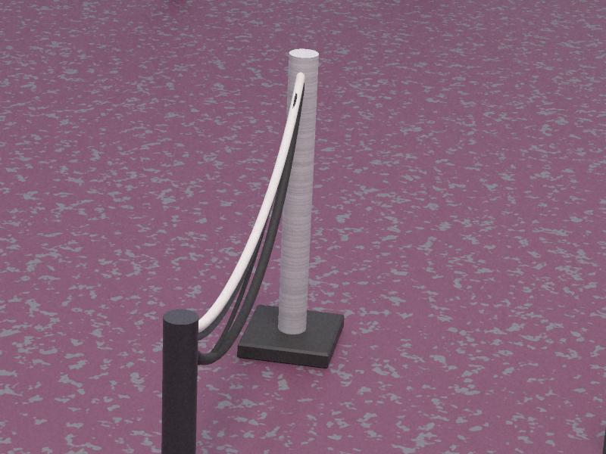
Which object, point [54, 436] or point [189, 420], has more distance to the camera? point [54, 436]
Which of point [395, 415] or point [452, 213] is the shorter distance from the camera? point [395, 415]
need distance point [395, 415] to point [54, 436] 0.28 m
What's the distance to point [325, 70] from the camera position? 2.28 m
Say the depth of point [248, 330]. 1.55 m
